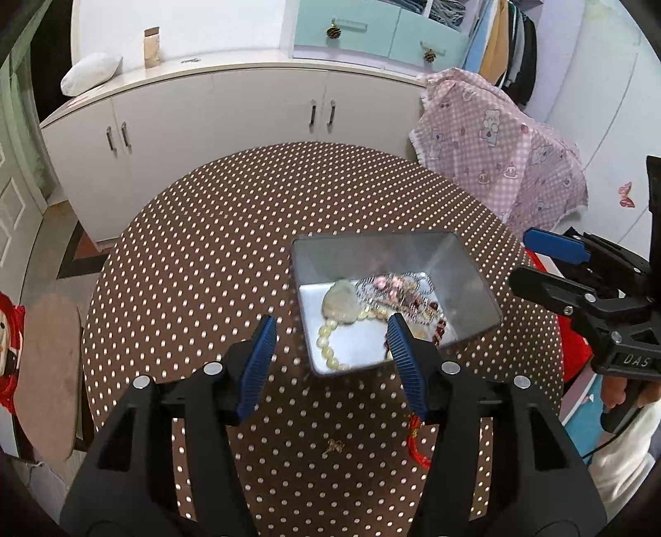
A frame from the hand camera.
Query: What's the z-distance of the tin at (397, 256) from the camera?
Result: 21.2 cm or so.
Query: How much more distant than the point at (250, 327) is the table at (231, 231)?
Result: 5.6 cm.
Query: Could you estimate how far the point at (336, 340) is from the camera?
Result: About 19.2 cm from the camera.
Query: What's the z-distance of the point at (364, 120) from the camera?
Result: Approximately 86.1 cm.
